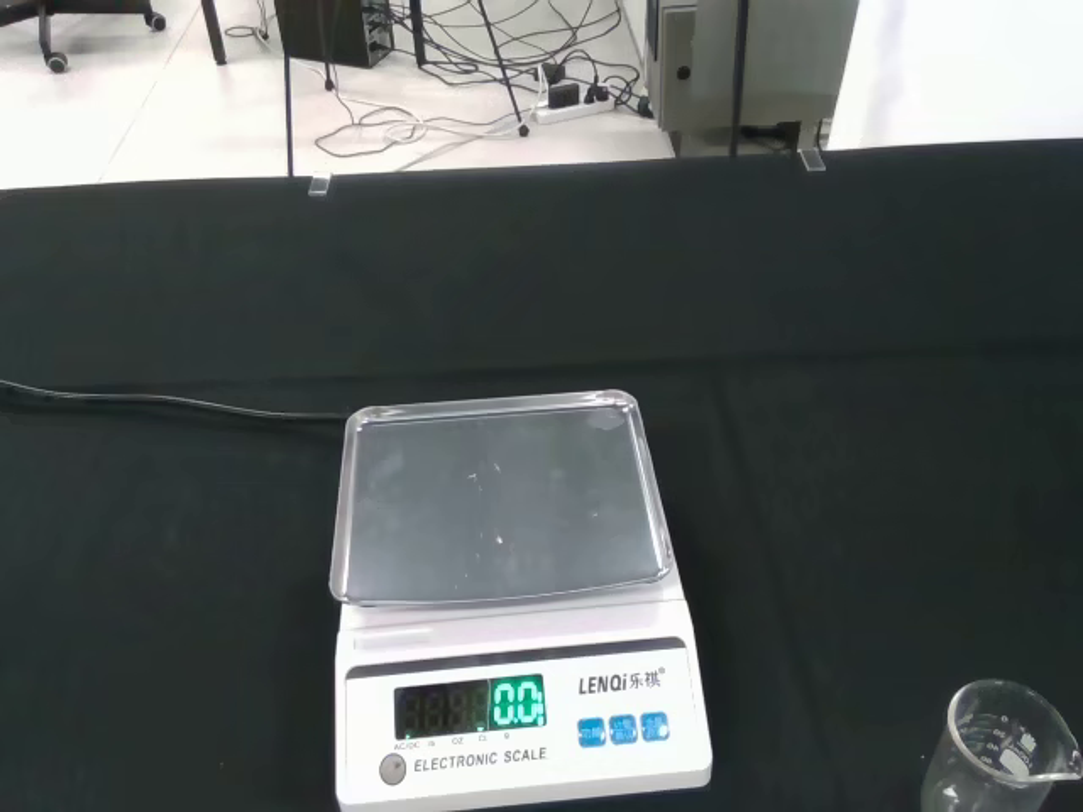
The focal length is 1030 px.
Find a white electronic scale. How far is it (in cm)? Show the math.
Location: (516, 667)
Endpoints: (342, 614), (681, 589)
Apparent span = √((681 - 342)² + (614 - 589)²) = 340 px
Physical span ≈ 18.3 cm
Distance from the camera = focal length · physical span / apparent span = 1030 · 18.3 / 340 = 55.4 cm
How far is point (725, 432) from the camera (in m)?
0.740
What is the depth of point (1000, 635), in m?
0.602
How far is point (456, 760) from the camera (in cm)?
51.9
